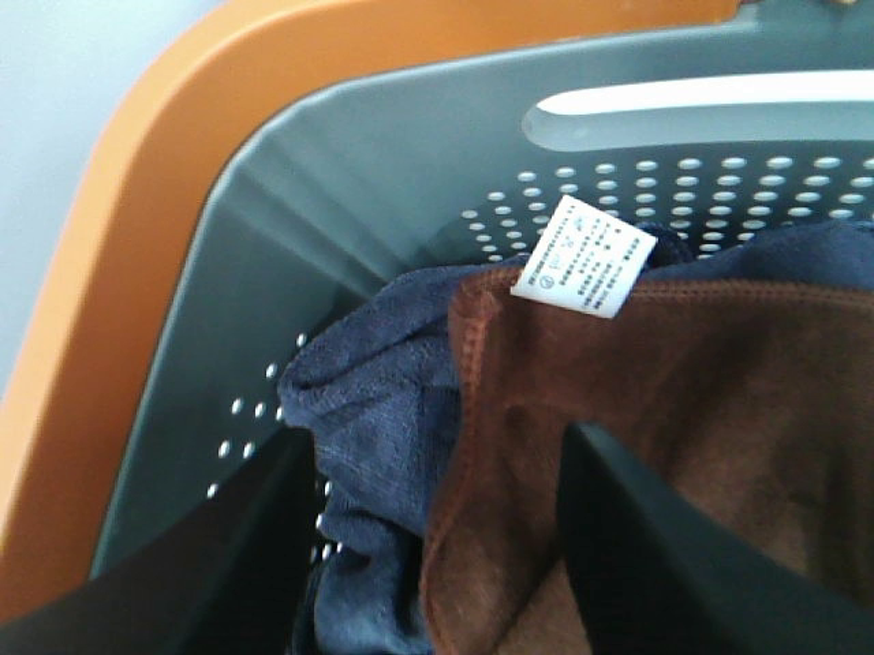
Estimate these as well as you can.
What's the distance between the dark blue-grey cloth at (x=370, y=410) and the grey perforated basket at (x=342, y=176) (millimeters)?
65 millimeters

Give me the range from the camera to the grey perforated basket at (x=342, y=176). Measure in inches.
6.6 inches

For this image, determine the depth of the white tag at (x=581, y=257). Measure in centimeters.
17.9 centimeters

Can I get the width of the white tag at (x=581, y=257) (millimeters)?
28 millimeters

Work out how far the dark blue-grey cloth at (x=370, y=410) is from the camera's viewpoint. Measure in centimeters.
18.9 centimeters

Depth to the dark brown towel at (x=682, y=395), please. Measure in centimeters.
17.8 centimeters

